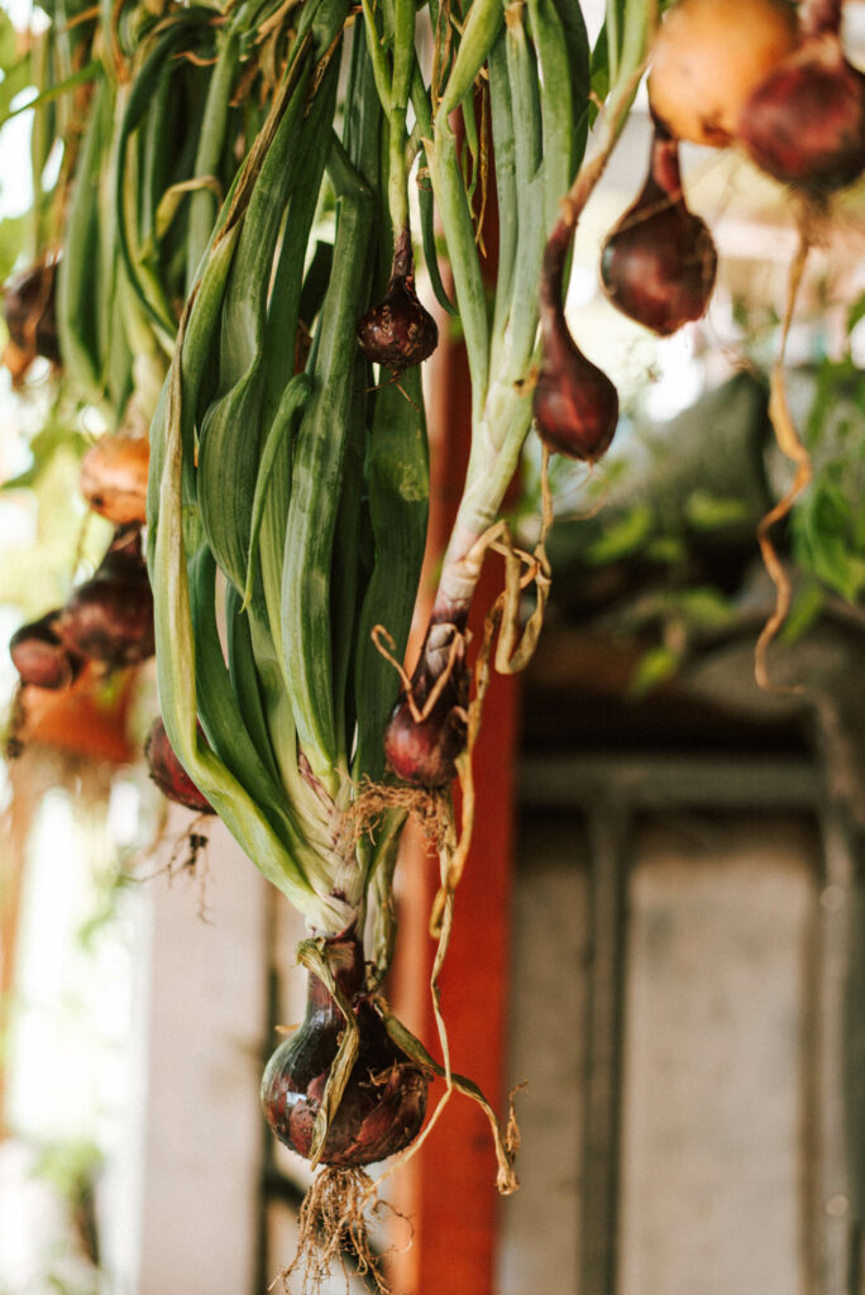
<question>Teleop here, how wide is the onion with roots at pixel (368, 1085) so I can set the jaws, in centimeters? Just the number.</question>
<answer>6.3</answer>
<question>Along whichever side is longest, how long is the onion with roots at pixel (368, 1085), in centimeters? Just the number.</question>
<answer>9.0</answer>
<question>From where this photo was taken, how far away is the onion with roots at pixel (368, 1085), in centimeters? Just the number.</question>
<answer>63.8</answer>
